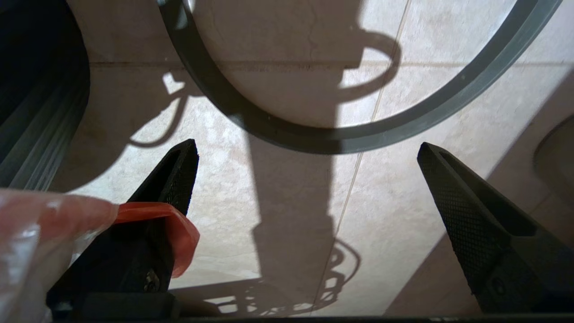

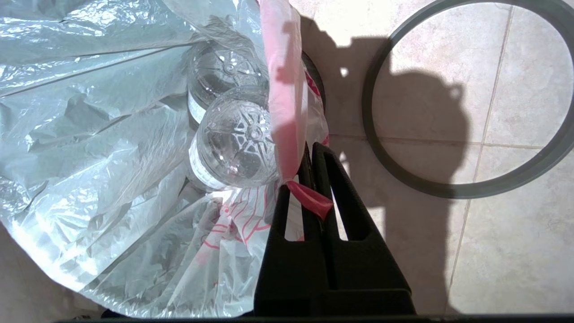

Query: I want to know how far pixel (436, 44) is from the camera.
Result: 0.350 metres
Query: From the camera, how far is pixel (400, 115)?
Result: 0.387 metres
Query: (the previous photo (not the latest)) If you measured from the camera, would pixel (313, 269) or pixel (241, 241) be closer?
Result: pixel (241, 241)
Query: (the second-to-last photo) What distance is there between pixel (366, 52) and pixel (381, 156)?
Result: 0.113 metres
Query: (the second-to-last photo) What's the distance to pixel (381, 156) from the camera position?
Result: 0.290 metres
